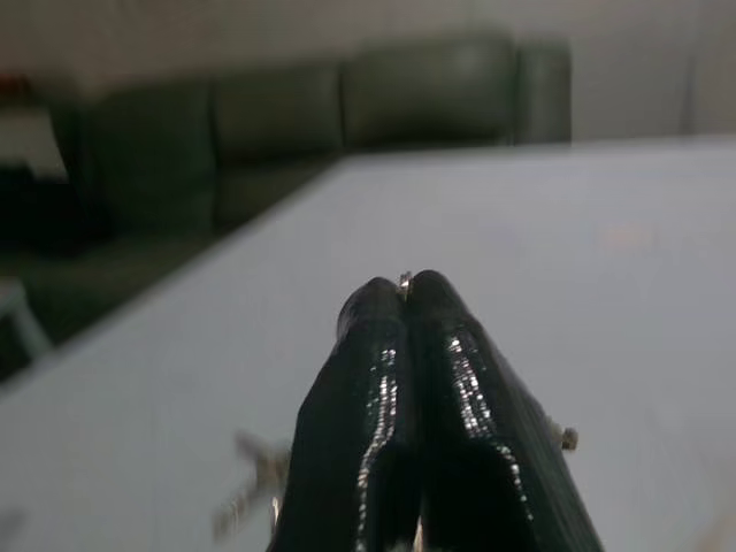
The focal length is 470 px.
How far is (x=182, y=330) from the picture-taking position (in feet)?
1.07

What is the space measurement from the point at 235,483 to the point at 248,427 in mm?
34

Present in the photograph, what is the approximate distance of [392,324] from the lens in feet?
0.24

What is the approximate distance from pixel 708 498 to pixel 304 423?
0.17m

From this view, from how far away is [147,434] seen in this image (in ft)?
0.75

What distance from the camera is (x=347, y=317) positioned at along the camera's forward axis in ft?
0.26

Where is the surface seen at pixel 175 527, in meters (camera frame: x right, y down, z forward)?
(-0.073, 0.098, 0.178)

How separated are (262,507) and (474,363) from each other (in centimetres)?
15.1

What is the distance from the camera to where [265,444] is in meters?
0.21

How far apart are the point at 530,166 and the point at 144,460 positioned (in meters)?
0.78

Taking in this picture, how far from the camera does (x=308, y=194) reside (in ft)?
2.39

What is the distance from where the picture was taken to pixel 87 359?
30.3 centimetres

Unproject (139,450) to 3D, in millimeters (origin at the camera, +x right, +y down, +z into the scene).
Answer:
(-107, 84, 219)

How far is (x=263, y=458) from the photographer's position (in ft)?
0.67

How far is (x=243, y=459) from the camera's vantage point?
8.10 inches

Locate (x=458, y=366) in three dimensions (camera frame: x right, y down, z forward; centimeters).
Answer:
(1.2, 1.3, 6.5)

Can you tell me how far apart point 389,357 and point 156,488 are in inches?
7.02
